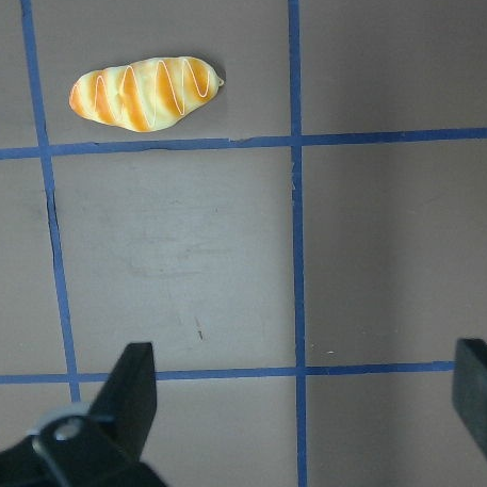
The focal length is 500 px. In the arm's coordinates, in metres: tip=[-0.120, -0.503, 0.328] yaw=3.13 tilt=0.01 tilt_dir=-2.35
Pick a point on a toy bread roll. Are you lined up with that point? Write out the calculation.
Toy bread roll: at (148, 95)
Going straight down, the gripper lands at: (286, 202)
Gap right in the picture ≈ -0.118 m
Gap up in the picture ≈ 0.101 m
Picture right, in the arm's axes = (cos(yaw), sin(yaw)) = (cos(3.13), sin(3.13)) = (-1.000, 0.012)
Picture up, in the arm's axes = (-sin(yaw), cos(yaw)) = (-0.012, -1.000)
Move = gap right * picture right + gap up * picture up = -0.118 * (-1.000, 0.012) + 0.101 * (-0.012, -1.000) = (0.117, -0.102) m
New position = tip + move = (-0.120, -0.503) + (0.117, -0.102) = (-0.003, -0.605) m
Distance to move = sqrt(0.117^2 + (-0.102)^2) = 0.155 m
Lined up (within 0.02 m)? 0.155 >= 0.02, so no
